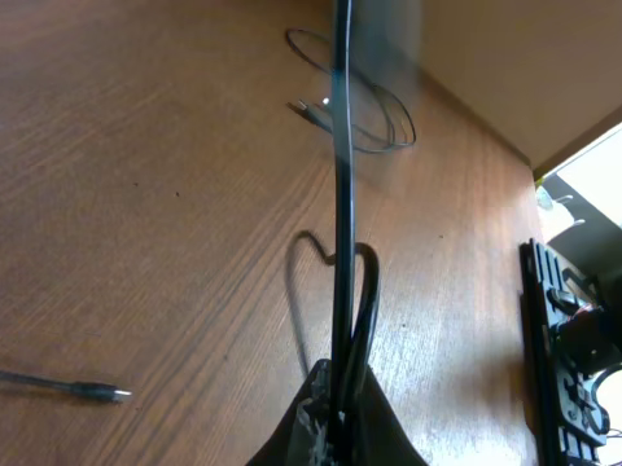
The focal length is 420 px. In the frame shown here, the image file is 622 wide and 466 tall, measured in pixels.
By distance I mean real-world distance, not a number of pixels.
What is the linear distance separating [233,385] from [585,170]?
8.031ft

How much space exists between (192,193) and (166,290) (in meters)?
0.095

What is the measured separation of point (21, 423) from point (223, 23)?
19.06 inches

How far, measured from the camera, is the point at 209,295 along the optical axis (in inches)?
12.39

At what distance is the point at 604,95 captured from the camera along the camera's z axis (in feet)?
2.483

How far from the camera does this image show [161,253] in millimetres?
316

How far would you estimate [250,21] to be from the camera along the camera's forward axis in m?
0.587

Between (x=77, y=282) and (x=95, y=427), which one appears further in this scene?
(x=77, y=282)

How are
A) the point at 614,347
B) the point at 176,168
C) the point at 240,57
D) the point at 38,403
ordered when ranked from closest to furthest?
the point at 38,403 → the point at 176,168 → the point at 614,347 → the point at 240,57

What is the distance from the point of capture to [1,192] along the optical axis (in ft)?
0.941

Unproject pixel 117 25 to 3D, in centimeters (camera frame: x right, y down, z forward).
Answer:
(-19.2, -20.8, 43.8)

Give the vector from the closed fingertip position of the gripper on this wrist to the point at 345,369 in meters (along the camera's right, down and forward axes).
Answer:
(-0.001, -0.006, -0.009)

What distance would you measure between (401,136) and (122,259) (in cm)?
44.5

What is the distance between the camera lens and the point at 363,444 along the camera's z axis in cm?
6.0

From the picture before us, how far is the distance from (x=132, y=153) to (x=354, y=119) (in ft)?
1.029

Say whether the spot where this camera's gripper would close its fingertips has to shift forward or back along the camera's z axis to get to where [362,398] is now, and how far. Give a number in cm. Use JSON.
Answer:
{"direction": "back", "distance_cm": 2.1}

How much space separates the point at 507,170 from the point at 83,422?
76.5cm

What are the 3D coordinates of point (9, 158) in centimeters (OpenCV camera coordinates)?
(-20.2, -5.0, 30.2)

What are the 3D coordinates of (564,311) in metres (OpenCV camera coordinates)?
(0.324, 0.100, 0.507)

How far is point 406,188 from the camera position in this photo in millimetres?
542

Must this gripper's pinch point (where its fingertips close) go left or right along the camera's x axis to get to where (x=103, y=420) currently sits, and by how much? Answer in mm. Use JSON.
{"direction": "left", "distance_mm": 121}

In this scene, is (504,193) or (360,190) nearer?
(360,190)

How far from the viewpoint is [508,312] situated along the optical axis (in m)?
0.500

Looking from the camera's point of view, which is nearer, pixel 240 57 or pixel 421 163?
pixel 240 57

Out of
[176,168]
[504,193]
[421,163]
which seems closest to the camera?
[176,168]

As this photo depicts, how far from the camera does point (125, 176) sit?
33.9 centimetres

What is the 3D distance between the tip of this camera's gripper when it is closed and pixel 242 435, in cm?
20.5
